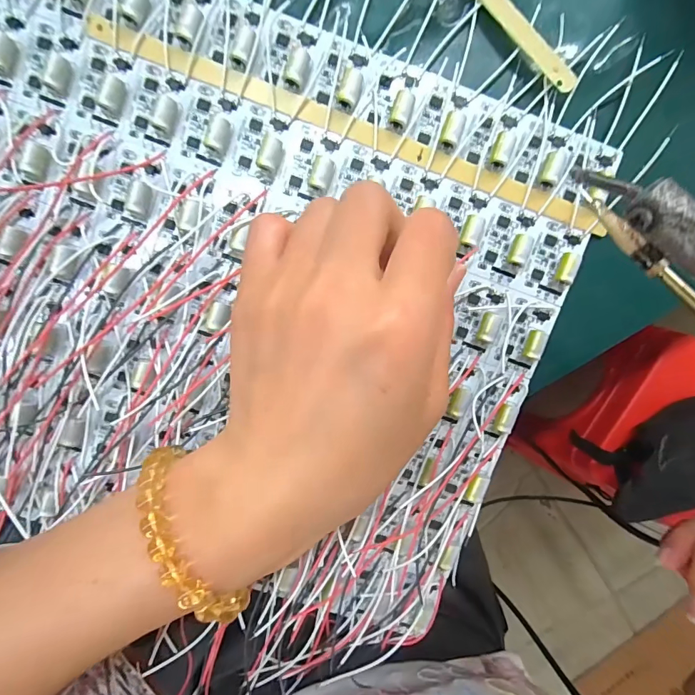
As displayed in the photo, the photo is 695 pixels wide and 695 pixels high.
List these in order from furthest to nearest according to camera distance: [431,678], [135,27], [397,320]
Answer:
[431,678] → [135,27] → [397,320]

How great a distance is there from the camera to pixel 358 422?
113 mm

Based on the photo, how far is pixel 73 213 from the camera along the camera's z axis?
0.580ft

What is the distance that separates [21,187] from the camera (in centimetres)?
17.6

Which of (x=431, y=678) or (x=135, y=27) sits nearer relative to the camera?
(x=135, y=27)

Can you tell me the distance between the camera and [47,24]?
0.566 ft

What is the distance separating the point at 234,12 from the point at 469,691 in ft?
1.12

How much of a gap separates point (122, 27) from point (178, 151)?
50 millimetres

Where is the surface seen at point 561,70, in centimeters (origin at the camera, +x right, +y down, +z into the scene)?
(8.8, -11.3, 16.5)

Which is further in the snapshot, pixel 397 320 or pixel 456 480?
pixel 456 480

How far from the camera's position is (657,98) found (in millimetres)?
169

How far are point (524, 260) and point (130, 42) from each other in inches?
7.30

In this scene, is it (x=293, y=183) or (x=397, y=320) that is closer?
(x=397, y=320)

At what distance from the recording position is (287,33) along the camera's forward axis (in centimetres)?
17.1

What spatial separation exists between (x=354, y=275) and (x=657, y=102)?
16.2 cm

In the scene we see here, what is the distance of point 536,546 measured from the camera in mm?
944

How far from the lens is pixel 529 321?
7.02 inches

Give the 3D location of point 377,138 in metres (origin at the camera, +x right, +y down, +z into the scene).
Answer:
(0.013, -0.088, 0.172)

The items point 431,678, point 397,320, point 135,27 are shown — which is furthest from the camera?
point 431,678

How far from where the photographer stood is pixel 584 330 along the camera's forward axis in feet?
0.59

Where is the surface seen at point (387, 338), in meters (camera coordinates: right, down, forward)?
(0.011, -0.002, 0.106)

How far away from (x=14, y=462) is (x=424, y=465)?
182mm

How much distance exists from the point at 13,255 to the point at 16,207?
0.02 meters
